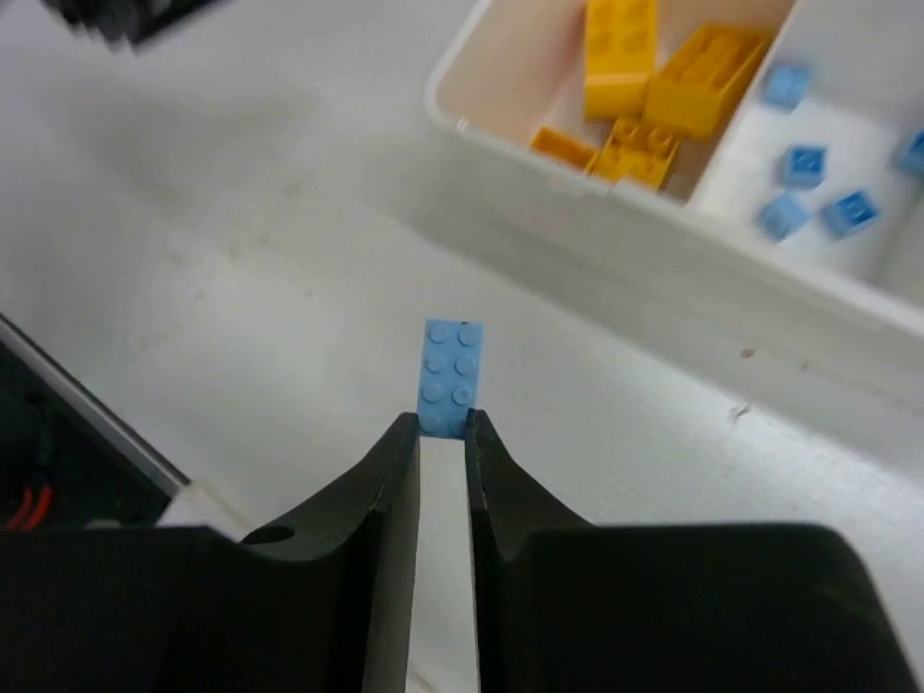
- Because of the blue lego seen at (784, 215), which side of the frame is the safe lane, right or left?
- left
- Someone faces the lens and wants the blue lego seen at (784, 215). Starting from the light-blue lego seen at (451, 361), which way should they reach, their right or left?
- left
